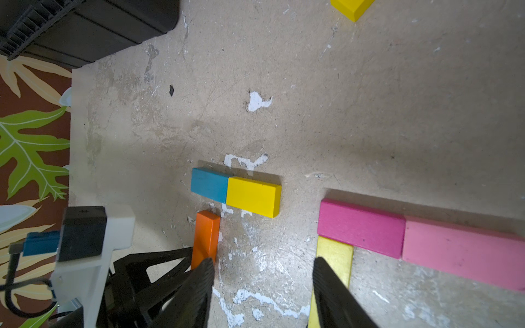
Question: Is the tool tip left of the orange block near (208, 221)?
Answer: No

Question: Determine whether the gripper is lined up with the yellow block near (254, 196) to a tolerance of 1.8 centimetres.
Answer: No

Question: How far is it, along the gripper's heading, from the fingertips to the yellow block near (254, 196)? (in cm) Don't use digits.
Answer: Ten centimetres

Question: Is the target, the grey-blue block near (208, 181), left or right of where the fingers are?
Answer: Left

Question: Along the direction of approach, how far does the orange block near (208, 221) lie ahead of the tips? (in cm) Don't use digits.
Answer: Eleven centimetres

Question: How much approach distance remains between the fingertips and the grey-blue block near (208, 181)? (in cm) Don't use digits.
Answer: Thirteen centimetres

